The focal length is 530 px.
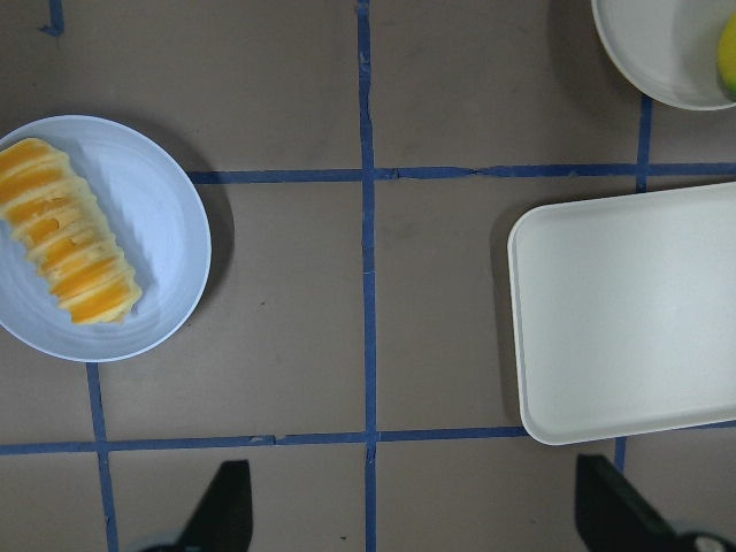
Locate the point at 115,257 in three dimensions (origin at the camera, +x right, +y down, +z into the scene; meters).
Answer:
(-0.208, -0.012, 0.425)

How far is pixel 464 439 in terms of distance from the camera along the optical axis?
498 mm

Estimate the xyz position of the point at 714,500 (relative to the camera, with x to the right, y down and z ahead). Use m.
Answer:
(0.336, 0.226, 0.522)

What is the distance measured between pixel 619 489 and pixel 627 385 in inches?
16.34

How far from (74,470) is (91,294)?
0.189 meters

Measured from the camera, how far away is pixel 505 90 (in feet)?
1.457

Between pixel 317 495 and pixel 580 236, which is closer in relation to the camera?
pixel 580 236

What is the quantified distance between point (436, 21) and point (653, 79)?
0.616ft

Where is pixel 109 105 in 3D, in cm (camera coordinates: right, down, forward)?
(-21.6, -13.7, 43.3)

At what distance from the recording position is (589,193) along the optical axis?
463 millimetres

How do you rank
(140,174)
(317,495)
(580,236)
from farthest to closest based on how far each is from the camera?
1. (317,495)
2. (580,236)
3. (140,174)

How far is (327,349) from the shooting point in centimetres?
47.7

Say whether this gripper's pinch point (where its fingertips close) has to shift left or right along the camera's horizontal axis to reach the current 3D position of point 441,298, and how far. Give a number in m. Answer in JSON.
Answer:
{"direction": "right", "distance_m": 0.048}

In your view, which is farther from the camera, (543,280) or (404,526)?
(404,526)

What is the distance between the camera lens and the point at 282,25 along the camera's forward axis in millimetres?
427

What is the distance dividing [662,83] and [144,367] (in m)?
0.509

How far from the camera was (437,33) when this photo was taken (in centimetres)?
43.4

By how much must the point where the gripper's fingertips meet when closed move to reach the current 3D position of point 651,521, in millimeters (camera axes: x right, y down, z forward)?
(47, -8, -49)

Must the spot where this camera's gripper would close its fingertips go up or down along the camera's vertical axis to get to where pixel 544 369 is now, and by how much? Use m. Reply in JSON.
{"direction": "down", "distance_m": 0.029}

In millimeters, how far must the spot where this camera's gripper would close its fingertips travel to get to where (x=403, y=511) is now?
387

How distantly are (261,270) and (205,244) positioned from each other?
0.053m

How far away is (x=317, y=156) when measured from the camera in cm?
44.7

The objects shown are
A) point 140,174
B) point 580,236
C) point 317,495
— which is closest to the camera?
point 140,174

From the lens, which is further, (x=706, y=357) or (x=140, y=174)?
(x=706, y=357)

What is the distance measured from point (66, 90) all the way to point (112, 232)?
0.119 m

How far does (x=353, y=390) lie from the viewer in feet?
1.590

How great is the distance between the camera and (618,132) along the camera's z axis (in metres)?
0.455
